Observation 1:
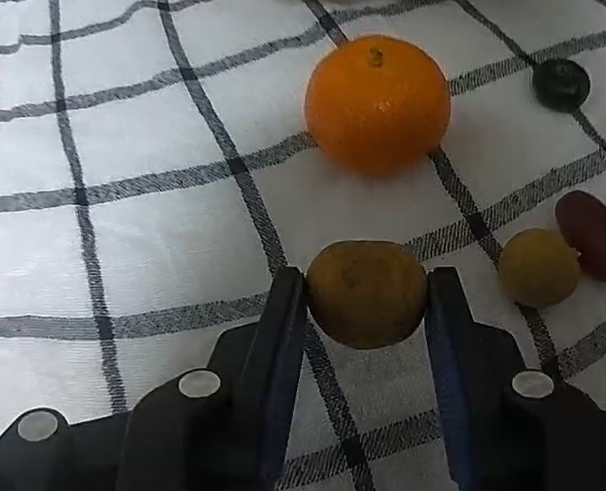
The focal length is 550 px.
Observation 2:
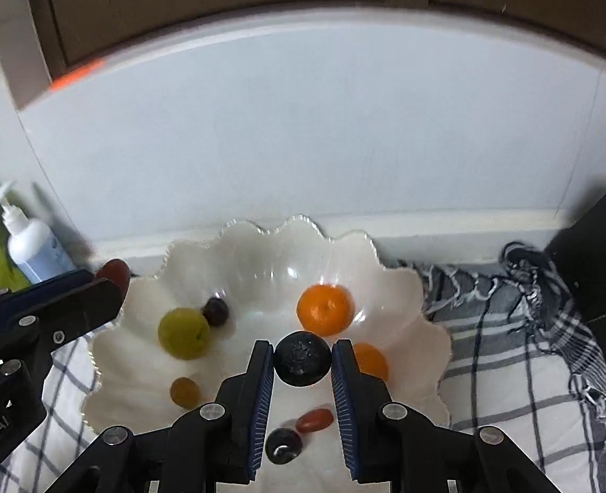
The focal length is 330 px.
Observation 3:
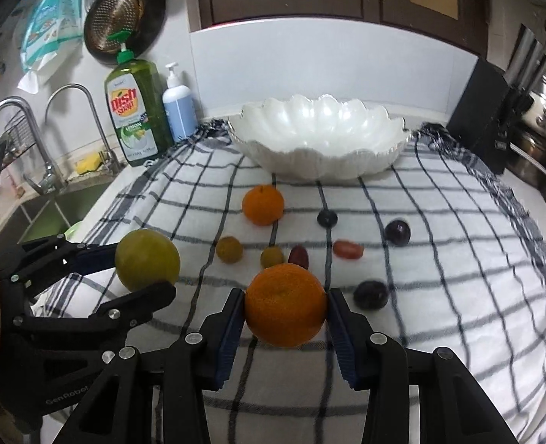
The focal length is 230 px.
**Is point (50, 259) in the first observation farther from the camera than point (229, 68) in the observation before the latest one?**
No

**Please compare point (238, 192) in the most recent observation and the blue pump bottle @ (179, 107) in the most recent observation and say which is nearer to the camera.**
point (238, 192) in the most recent observation

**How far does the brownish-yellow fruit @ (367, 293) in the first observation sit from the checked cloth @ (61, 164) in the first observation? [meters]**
0.145

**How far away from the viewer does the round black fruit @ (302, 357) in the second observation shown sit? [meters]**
0.118

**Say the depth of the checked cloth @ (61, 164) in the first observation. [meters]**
0.200

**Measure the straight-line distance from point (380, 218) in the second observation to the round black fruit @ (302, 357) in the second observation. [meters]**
0.238

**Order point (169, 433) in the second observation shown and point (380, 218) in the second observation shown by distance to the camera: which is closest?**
point (169, 433) in the second observation shown

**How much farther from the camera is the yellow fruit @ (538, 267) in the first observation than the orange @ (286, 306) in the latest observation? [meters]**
0.037

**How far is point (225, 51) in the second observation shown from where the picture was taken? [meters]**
0.214

